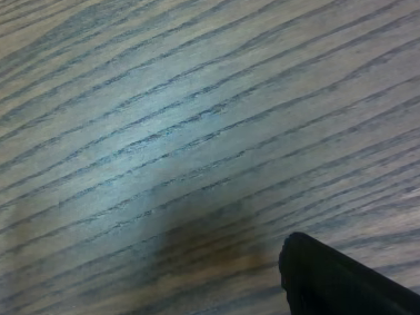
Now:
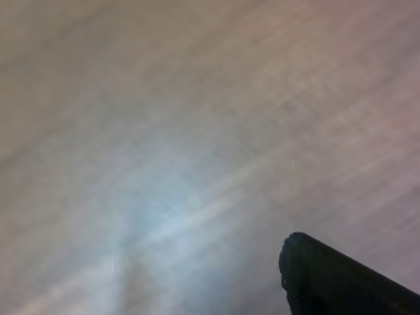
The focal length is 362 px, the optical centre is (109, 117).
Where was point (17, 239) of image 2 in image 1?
[99, 173]
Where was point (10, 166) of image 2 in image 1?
[98, 34]
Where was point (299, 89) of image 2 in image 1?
out of view
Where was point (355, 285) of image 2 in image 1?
on the gripper
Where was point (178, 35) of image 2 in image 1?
out of view
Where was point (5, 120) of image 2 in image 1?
out of view
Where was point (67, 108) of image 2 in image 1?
out of view
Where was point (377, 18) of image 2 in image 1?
out of view
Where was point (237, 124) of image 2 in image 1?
out of view
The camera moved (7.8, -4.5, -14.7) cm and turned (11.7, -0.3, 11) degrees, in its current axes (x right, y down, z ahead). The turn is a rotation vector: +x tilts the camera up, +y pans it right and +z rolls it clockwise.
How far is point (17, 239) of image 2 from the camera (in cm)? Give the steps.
Match in image 1: (99, 173)
Lens distortion: small
Without the rotation = (99, 173) rotated by (-11.7, 0.3, -11) degrees = (119, 253)
Disparity in x = 119 - 17 = 102 px
Pixels from centre = 119 - 109 = 10 px
Depth = (focal length * move right - pixels from centre * move ahead) / disparity = (362 * 7.8 - 10 * (-14.7)) / 102 = (2823.6 - (-147)) / 102 = 2970.6 / 102 = 29.1 cm
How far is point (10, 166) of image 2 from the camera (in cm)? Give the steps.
Match in image 1: (98, 34)
Lens distortion: small
Without the rotation = (98, 34) rotated by (-11.7, 0.3, -11) degrees = (92, 112)
Disparity in x = 92 - 10 = 82 px
Pixels from centre = 92 - 109 = -17 px
Depth = (focal length * move right - pixels from centre * move ahead) / disparity = (362 * 7.8 - (-17) * (-14.7)) / 82 = (2823.6 - 249.9) / 82 = 2573.7 / 82 = 31.4 cm
